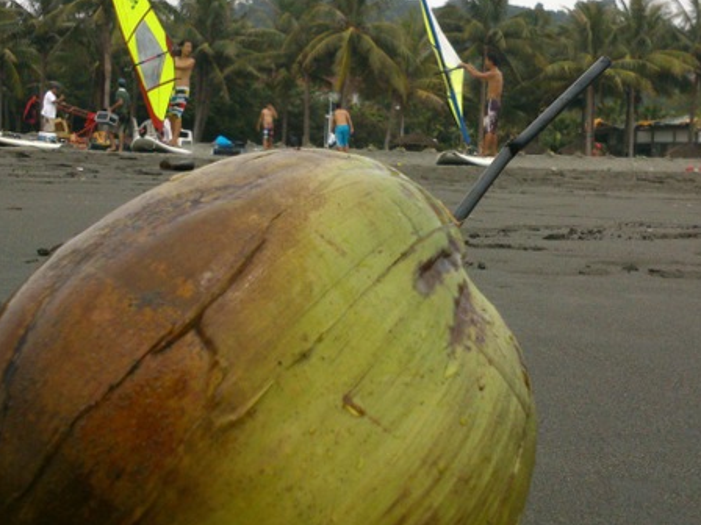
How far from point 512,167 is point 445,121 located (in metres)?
46.9

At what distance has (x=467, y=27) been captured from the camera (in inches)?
1898

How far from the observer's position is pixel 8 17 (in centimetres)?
4907

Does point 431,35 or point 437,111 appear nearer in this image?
point 431,35

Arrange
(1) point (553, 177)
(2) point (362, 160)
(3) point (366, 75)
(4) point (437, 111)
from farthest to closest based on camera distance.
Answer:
1. (4) point (437, 111)
2. (3) point (366, 75)
3. (1) point (553, 177)
4. (2) point (362, 160)

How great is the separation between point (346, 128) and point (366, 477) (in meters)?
16.9

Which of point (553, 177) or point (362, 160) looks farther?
point (553, 177)

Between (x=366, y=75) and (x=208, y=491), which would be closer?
(x=208, y=491)

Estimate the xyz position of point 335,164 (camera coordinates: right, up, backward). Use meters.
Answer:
(-0.01, 0.10, -1.05)

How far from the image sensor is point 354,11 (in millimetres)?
45529

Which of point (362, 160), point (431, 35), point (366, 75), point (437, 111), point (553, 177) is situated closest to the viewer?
point (362, 160)

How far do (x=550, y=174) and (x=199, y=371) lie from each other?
1210 cm

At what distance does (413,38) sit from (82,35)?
15.5 m

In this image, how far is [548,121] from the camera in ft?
4.18

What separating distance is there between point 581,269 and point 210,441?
344cm

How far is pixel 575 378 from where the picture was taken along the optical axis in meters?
2.36

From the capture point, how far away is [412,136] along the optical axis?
49.3 metres

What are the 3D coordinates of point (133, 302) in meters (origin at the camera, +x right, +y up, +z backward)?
(-0.18, -0.03, -0.88)

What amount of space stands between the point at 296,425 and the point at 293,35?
4768cm

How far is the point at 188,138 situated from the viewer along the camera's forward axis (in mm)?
21002

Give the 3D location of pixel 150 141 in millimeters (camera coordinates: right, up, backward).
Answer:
(-2953, 1806, -15318)

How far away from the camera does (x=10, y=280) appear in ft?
11.4

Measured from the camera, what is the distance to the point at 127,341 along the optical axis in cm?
86
